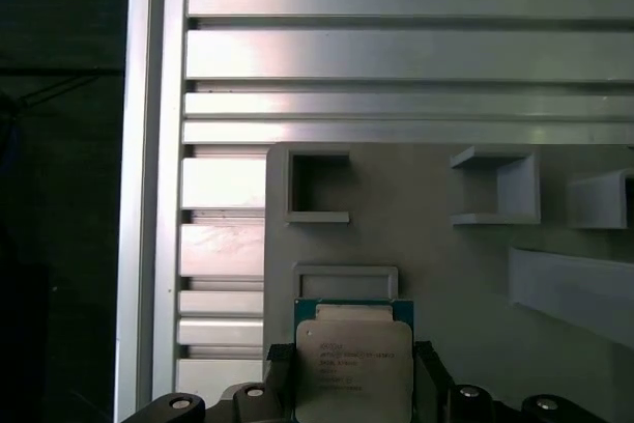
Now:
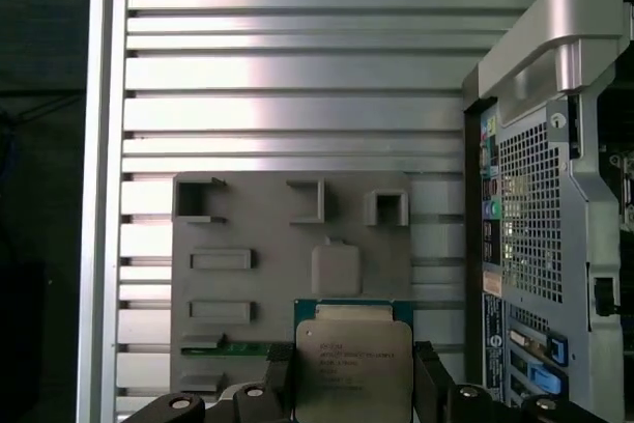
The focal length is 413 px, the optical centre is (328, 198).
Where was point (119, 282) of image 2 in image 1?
[178, 316]
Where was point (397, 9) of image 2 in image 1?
out of view
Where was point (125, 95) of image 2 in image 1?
[188, 25]
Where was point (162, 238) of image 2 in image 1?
[245, 249]
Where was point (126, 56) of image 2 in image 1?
out of view
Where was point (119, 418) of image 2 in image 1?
out of view
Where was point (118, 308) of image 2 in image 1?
[177, 356]
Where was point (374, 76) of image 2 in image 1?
out of view
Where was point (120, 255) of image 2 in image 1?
[179, 273]
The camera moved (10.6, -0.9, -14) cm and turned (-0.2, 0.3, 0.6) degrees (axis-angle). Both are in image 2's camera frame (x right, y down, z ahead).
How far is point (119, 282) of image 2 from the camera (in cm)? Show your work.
Same point in image 1: (178, 316)
Lens distortion: small
With the camera's turn undone = (178, 316) rotated by (0.2, -0.3, -0.6) degrees = (177, 316)
Shift in x = 177 - 119 = 58 px
Pixels from centre = 177 - 328 = -151 px
Depth = (focal length * move right - pixels from centre * move ahead) / shift = (413 * 10.6 - (-151) * (-14)) / 58 = (4377.8 - 2114) / 58 = 2263.8 / 58 = 39.0 cm
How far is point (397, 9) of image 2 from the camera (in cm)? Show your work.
Same point in image 1: out of view, so can't triangulate
Depth by eye ~ 39.5 cm
